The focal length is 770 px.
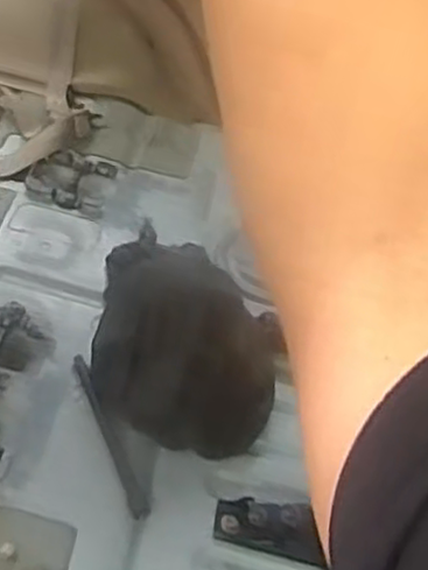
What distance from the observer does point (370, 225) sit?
0.726 ft

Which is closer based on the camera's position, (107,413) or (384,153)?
(384,153)

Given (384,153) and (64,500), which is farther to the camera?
(64,500)

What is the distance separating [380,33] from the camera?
8.11 inches

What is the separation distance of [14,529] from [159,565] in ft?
0.54

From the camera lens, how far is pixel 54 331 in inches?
42.75

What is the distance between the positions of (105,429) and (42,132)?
0.62 metres

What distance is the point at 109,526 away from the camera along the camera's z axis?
3.009 ft

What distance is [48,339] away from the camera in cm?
107.5

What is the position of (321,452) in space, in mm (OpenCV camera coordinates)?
(29, 45, 230)

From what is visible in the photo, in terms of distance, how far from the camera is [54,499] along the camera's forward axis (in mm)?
926

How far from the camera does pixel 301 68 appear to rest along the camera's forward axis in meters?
0.22

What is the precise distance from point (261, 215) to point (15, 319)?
2.868ft

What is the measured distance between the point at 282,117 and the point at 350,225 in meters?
0.04

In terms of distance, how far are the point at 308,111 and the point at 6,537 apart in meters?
0.76

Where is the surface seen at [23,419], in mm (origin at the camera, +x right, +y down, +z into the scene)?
(-238, 165, 977)

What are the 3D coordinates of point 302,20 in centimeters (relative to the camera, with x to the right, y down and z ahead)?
(2.5, -7.4, 21.3)

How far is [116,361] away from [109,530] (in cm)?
20.9

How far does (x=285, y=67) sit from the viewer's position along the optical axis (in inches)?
8.65

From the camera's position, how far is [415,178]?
21.4 cm
